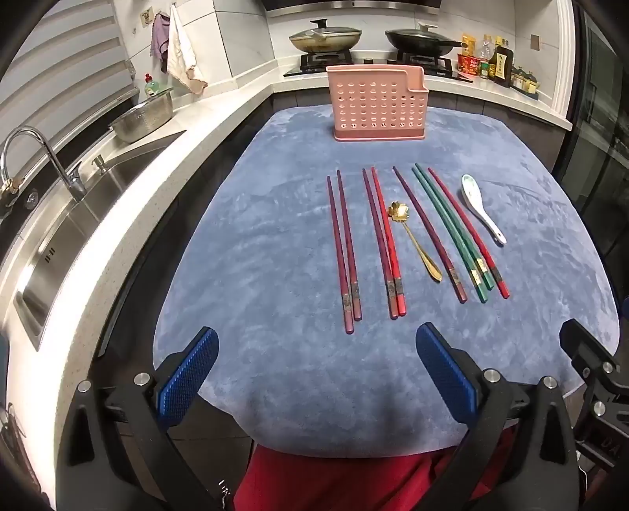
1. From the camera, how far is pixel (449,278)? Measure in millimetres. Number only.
234
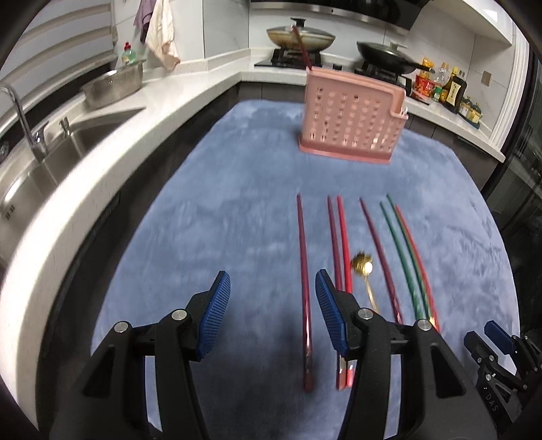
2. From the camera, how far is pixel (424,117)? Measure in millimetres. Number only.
573
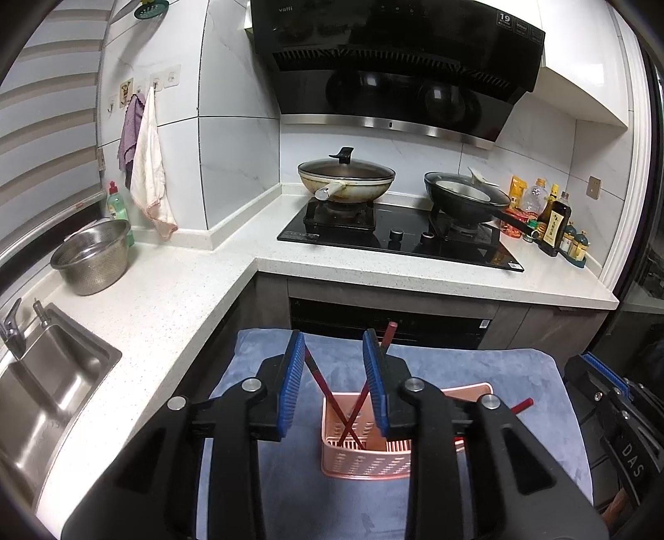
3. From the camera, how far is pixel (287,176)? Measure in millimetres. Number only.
1109
